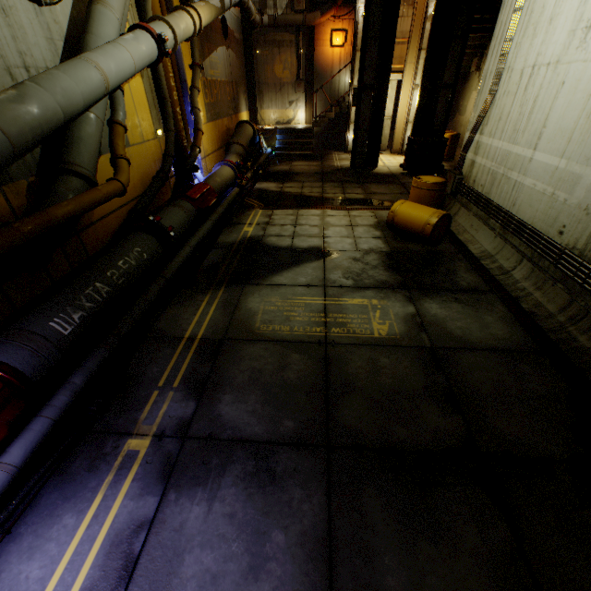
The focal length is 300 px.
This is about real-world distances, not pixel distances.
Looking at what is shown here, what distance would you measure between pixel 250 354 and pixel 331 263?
2.91 metres

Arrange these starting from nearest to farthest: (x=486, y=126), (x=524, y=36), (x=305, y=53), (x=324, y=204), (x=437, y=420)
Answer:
(x=437, y=420), (x=524, y=36), (x=486, y=126), (x=324, y=204), (x=305, y=53)

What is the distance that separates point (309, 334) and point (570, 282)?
4.01 metres

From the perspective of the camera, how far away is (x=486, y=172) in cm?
677

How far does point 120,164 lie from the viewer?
5.14 m

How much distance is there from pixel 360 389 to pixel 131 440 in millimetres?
2589

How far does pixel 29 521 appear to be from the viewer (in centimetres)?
253

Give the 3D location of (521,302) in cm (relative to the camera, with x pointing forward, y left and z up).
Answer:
(498, -381, -12)

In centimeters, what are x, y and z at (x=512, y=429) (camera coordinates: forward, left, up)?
(315, -232, -143)

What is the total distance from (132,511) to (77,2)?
25.8 feet

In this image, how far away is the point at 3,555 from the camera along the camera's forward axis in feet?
7.68

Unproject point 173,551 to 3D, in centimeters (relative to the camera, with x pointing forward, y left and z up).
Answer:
(235, 97, -204)

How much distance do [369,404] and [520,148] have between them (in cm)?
577

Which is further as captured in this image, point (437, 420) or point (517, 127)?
point (517, 127)

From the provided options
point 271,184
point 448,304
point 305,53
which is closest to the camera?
point 448,304

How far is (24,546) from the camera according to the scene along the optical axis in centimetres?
239

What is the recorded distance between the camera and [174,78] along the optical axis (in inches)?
353

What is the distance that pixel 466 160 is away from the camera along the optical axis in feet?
25.2

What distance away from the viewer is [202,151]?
1101 centimetres

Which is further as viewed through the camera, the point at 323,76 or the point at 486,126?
the point at 323,76

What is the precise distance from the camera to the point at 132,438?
3121 mm

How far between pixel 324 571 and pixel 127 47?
725 cm

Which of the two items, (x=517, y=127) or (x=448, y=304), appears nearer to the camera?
(x=448, y=304)
